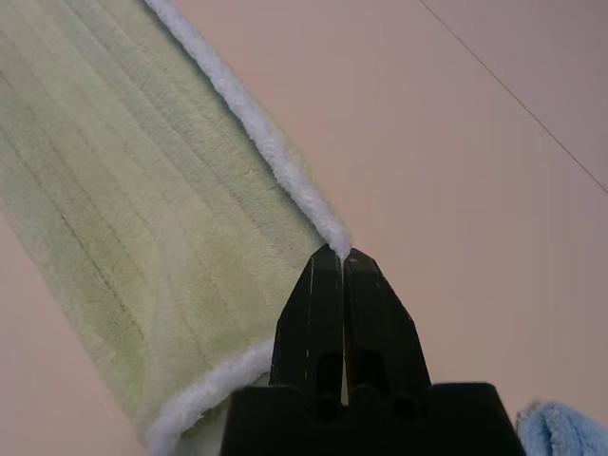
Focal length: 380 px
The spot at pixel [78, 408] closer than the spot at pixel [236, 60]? yes
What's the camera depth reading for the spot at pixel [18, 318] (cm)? approx. 13.3 cm
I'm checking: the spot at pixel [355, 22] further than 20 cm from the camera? yes
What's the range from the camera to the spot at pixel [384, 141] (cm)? approx. 23.9 cm
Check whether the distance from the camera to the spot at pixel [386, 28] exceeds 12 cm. yes
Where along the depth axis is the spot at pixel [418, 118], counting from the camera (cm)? approx. 26.2 cm
